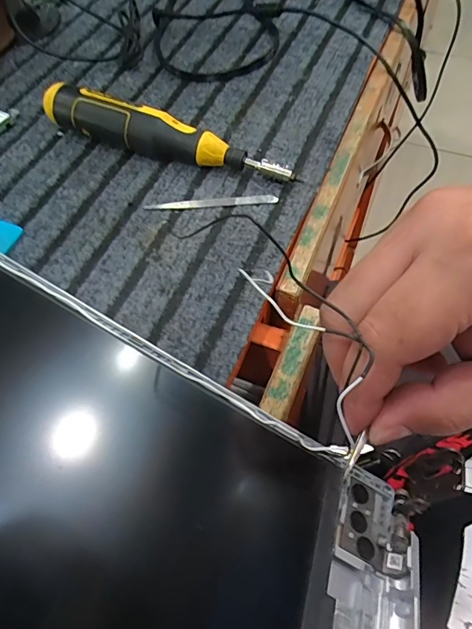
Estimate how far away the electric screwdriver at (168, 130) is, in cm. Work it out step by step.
Edge pixels: (42, 102), (295, 174)
Physical span across the line of sight ≈ 21.2 cm
Apparent span = √((295 − 42)² + (174 − 102)²) = 263 px
Focal length ≈ 450 px
Distance = focal length × physical span ÷ apparent span = 450 × 21.2 ÷ 263 = 36.3 cm
